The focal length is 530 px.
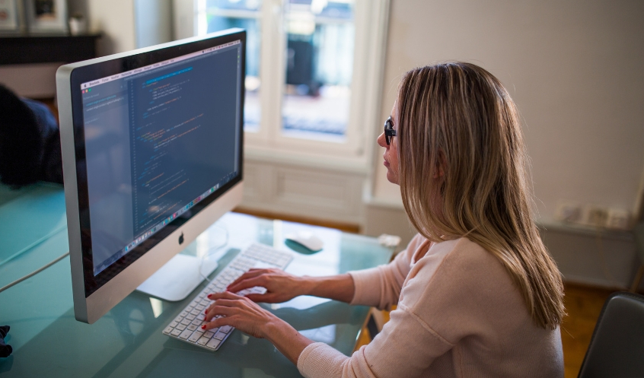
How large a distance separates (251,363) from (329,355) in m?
0.15

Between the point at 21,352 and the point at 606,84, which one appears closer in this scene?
the point at 21,352

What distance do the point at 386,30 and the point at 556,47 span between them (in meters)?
0.74

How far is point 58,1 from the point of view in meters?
2.76

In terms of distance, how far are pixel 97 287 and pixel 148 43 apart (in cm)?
231

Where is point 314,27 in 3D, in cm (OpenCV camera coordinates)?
(-4, -90, 294)

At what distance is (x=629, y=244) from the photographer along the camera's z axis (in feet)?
8.17

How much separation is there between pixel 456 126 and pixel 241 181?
0.74 meters

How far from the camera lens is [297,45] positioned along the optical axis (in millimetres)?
3015

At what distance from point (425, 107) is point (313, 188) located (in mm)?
2264

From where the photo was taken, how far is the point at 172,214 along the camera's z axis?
3.70 ft

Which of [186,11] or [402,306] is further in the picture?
[186,11]

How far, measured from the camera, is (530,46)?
2.31m

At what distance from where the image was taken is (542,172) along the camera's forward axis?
2.49 metres

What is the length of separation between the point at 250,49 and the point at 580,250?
2.05m

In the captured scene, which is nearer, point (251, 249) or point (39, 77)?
point (251, 249)

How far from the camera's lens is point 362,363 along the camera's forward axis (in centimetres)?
89

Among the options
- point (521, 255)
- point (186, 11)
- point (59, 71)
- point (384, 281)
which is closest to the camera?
point (59, 71)

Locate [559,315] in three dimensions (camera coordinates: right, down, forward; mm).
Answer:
(420, 224, 941)

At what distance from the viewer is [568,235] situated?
2.54m

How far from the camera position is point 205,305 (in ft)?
3.67

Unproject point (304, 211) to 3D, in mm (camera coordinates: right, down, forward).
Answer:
(-108, 133, 3189)

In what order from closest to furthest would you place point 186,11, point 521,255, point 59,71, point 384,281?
point 59,71 < point 521,255 < point 384,281 < point 186,11
